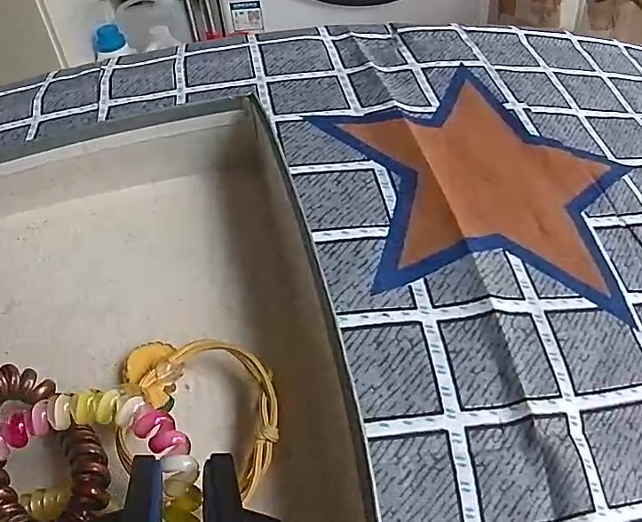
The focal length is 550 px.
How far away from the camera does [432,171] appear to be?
0.229m

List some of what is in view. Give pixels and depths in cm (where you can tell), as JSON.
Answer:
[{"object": "yellow cord bracelet", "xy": [237, 388]}, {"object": "orange star", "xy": [486, 193], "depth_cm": 22.4}, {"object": "grey checked cloth", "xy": [592, 441], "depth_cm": 15.5}, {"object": "brown coil hair tie", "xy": [59, 486]}]

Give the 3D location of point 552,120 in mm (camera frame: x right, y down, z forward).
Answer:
(125, -75, 263)

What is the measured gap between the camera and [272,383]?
0.525ft

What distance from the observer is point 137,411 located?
0.126 m

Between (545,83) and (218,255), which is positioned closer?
(218,255)

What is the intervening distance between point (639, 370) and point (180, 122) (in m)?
0.197

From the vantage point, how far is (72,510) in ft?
0.391

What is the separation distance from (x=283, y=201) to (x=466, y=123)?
12.3 cm

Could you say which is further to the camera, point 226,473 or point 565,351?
point 565,351

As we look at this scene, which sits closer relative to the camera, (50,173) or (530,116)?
(50,173)

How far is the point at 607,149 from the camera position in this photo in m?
0.252

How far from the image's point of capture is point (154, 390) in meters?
0.152

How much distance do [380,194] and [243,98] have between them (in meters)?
0.066

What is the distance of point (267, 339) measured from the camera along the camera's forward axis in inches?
6.82

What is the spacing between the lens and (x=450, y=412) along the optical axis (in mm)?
161

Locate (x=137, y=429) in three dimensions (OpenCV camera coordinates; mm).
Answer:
(-44, 41, 122)

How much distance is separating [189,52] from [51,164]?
5.20 inches
